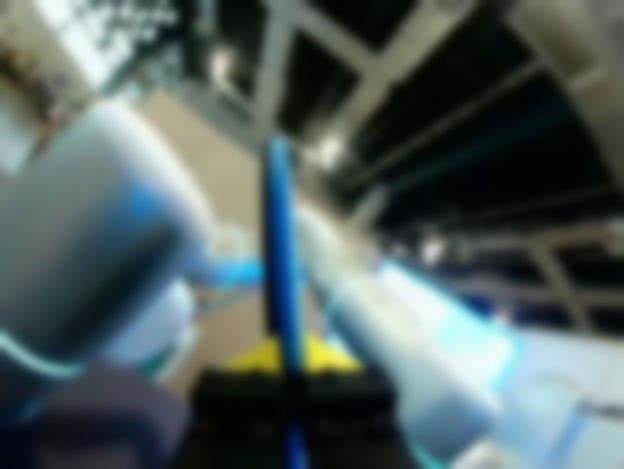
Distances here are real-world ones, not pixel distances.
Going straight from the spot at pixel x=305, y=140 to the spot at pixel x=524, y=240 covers 6.99 meters.
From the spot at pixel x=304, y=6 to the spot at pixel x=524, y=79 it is 4.51 meters.
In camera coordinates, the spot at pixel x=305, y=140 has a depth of 9.62 meters.
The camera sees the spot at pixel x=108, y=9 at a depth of 5.43 meters.
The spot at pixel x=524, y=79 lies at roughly 4.04 meters from the camera.
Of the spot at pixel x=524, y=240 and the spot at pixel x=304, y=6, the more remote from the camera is the spot at pixel x=524, y=240.
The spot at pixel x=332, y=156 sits 9.29 meters from the camera.
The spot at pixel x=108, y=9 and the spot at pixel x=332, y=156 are 7.91 meters apart.
